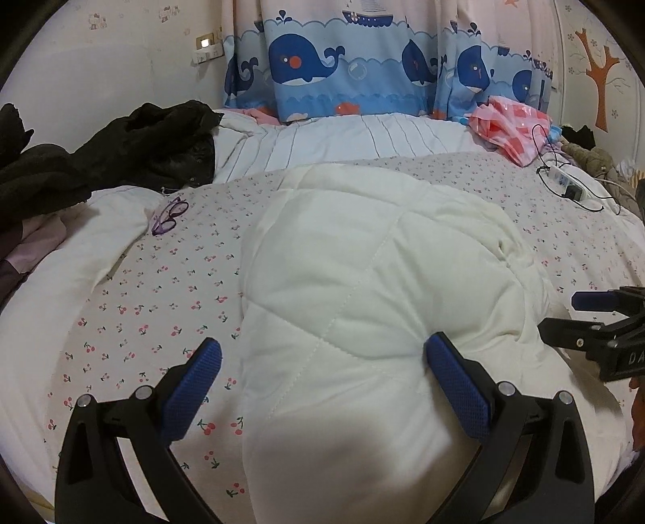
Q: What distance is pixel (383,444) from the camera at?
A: 0.081 m
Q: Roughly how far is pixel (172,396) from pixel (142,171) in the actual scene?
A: 0.674 m
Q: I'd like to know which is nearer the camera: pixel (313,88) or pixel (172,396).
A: Pixel (172,396)
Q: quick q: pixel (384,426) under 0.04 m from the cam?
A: No
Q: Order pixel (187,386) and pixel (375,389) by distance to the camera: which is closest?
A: Pixel (187,386)
